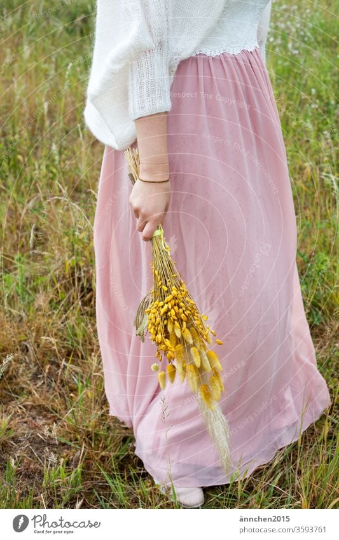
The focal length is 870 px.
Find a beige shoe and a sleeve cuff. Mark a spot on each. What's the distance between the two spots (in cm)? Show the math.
Beige shoe: at (184, 495), depth: about 203.0 cm
Sleeve cuff: at (149, 84), depth: about 165.8 cm
Difference in the image plane: about 88.2 cm
Depth difference = 203.0 - 165.8 = 37.2 cm
Total distance = sqrt(difference in the image plane^2 + depth difference^2) = sqrt(88.2^2 + 37.2^2) = 95.7 cm
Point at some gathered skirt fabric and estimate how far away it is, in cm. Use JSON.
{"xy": [218, 276], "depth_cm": 190.4}
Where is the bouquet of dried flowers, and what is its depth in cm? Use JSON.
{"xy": [180, 334], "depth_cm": 171.8}
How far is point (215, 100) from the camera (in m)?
1.772
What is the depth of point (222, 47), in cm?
175.3
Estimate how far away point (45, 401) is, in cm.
232.3
